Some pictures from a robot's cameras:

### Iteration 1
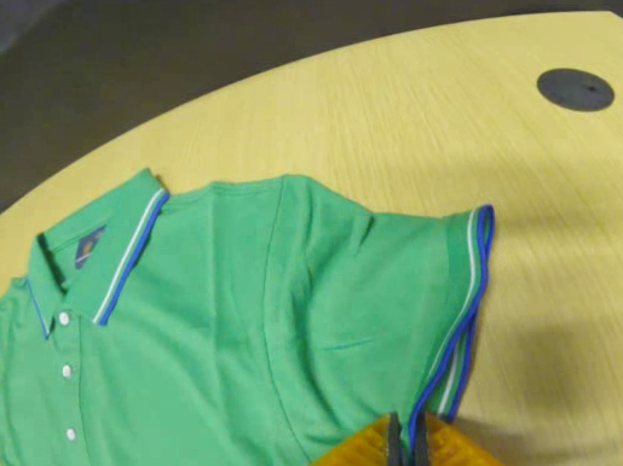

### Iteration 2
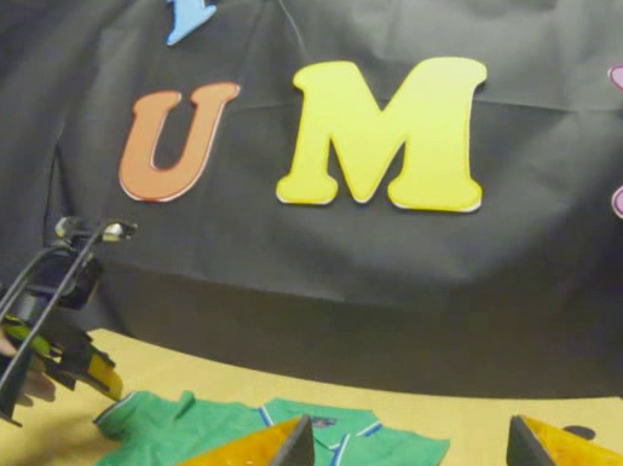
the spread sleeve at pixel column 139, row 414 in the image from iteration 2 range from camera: 47.0 centimeters
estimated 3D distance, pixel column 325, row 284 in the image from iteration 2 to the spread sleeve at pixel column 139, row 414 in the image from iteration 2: 38.7 centimeters
